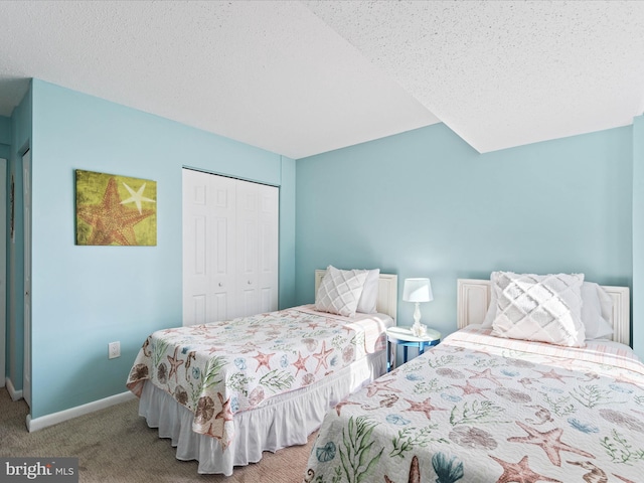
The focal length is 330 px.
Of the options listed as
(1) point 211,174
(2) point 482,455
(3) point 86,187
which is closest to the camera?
(2) point 482,455

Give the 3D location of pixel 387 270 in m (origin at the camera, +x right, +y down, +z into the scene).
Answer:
(0.68, 0.29, 3.43)

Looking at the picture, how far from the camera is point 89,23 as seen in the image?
5.72 ft

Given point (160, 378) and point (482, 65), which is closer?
point (482, 65)

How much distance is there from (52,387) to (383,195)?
3.18m

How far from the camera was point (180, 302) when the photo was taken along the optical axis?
3.11 meters

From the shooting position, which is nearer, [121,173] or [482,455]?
[482,455]

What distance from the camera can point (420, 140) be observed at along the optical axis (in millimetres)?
3227

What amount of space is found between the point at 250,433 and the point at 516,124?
259 cm

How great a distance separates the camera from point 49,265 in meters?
2.37

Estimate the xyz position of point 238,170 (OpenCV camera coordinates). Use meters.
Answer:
(-0.90, -0.77, 3.63)

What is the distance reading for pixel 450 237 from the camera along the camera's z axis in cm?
303

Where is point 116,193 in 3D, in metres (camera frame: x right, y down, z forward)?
(-1.65, -0.38, 2.68)

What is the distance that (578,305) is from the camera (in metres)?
2.15

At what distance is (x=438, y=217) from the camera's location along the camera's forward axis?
3.11 metres

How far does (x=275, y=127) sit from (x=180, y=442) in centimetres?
262

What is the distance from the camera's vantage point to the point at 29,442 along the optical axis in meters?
2.16

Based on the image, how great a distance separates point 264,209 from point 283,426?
2442 mm

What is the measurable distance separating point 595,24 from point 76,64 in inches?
109

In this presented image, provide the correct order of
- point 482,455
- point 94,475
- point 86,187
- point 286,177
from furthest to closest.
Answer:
point 286,177, point 86,187, point 94,475, point 482,455

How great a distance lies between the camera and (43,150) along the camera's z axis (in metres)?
2.34

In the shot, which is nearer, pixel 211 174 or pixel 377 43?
pixel 377 43

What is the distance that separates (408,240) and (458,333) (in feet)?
3.68
